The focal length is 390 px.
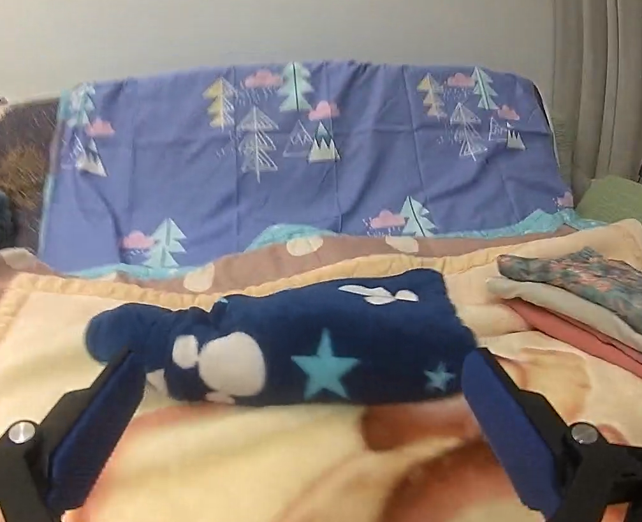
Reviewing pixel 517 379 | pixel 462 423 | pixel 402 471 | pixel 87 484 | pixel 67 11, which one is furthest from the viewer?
pixel 67 11

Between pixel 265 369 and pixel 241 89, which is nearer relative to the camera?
pixel 265 369

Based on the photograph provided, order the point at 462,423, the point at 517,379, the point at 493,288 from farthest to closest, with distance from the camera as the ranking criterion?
the point at 493,288 → the point at 517,379 → the point at 462,423

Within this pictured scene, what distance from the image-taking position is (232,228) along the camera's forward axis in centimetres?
86.3

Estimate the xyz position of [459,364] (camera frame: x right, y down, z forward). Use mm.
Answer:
(112, 84, 295)

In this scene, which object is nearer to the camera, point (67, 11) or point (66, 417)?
point (66, 417)

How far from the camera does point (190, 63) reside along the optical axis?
933mm

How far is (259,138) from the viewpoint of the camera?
2.939 feet

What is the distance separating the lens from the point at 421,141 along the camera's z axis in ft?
3.236

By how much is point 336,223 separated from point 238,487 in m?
0.725

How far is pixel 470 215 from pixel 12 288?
3.284 feet

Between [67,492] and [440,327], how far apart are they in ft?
0.955

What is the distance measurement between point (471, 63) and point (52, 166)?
1291 mm

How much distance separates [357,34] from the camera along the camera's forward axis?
1011mm

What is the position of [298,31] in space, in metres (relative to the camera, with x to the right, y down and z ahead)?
(-0.057, -0.646, 0.971)

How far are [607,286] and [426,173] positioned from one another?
0.678 metres

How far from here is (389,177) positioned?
3.153ft

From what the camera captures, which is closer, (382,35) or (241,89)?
(241,89)

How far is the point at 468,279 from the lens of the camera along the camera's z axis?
57.8 cm

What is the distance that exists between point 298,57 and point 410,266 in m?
0.725

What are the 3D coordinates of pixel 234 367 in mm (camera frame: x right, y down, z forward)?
(-69, 87, 303)

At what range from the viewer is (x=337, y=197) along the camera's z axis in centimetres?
92.6

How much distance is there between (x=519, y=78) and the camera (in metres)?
1.043
